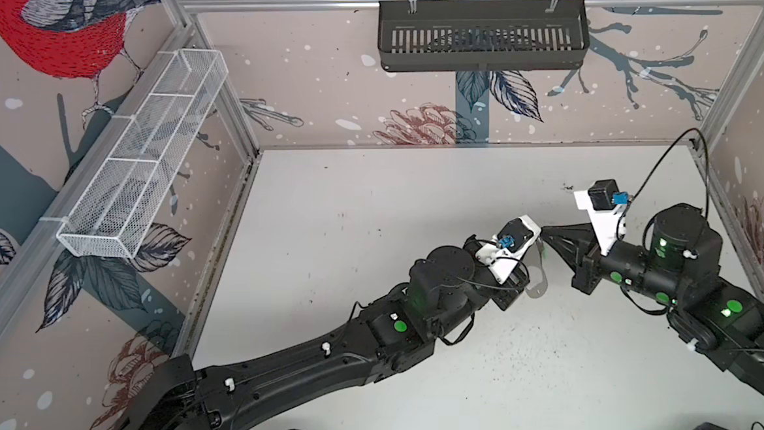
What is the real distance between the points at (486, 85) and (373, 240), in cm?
46.6
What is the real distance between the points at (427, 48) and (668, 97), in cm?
61.1
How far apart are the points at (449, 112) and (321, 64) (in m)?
0.335
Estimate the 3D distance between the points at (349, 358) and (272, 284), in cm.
55.3
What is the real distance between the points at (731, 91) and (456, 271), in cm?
93.7
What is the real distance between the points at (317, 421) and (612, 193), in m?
0.631
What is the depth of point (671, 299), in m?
0.573
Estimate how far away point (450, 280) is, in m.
0.531
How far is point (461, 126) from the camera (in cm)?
126.1
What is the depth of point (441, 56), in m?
1.090
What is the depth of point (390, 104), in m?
1.204
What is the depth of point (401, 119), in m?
1.243
